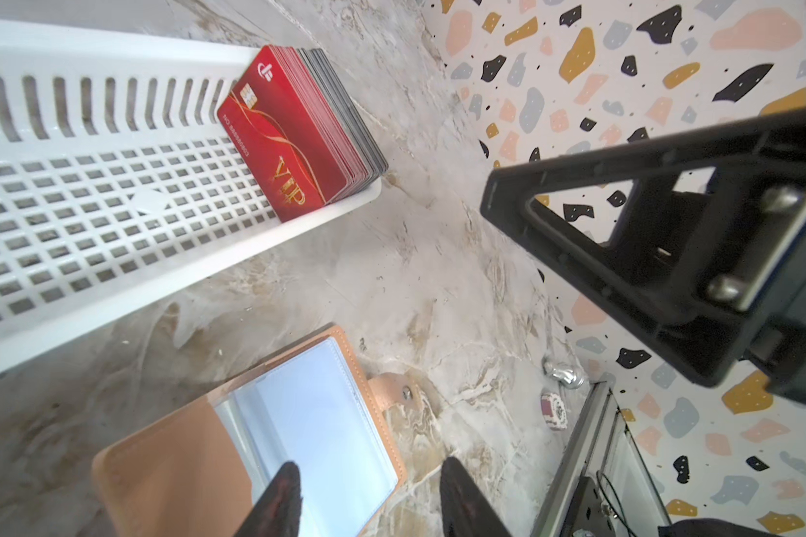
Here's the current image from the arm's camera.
* **jaw alignment to the white slotted plastic basket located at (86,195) (inches; positive means right and down):** -5.2, -2.2
* **the white slotted plastic basket ahead of fingertips along the gripper's pointing direction (inches):** 3.6
